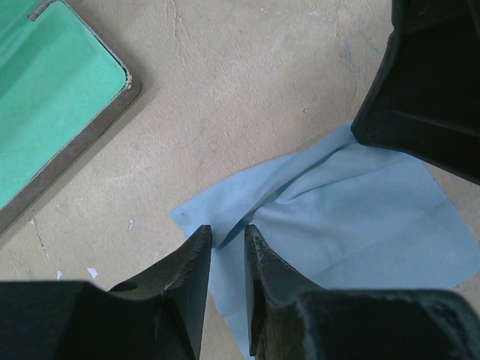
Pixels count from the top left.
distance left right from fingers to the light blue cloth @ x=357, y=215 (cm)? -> 6.8 centimeters right
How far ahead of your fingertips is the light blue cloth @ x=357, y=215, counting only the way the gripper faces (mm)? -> around 8 millimeters
